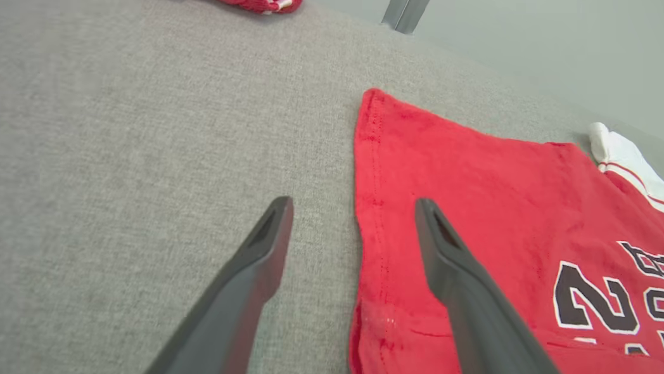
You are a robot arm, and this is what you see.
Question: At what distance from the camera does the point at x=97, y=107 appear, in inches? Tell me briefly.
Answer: That's 7.1 inches.

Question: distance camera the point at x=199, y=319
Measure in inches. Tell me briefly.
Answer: 2.5 inches from the camera.

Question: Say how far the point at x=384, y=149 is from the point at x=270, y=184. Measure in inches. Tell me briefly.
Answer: Close to 3.4 inches.

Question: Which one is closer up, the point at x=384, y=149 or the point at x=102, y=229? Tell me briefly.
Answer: The point at x=102, y=229.

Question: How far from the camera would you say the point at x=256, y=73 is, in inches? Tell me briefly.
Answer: Around 9.0 inches.

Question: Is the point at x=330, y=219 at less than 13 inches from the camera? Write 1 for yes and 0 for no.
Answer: 1

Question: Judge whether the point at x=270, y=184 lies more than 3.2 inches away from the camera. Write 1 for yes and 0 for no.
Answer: 1

